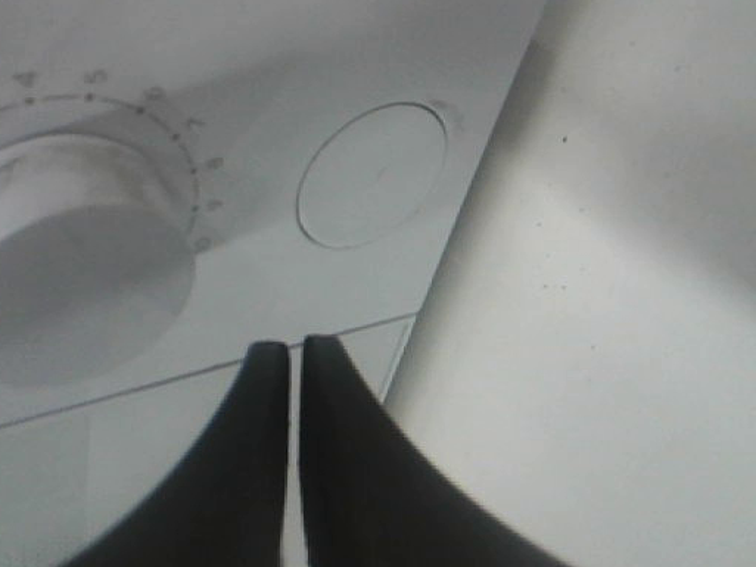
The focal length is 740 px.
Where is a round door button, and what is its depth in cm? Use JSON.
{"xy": [373, 174], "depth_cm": 14.6}
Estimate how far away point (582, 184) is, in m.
0.157
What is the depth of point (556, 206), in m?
0.164
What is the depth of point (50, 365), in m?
0.112
